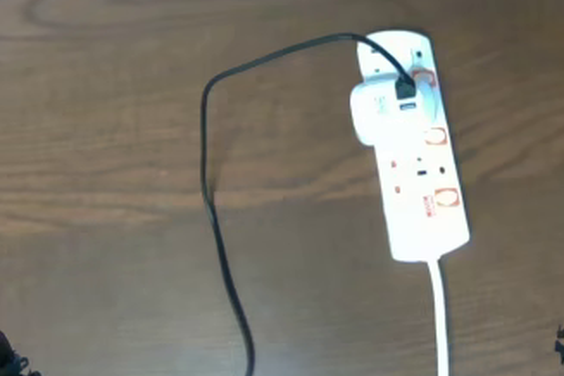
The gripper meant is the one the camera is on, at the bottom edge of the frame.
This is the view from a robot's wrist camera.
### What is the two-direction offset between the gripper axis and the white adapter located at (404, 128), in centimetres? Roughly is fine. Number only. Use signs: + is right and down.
+10, +10

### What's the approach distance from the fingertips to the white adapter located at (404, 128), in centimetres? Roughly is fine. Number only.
36

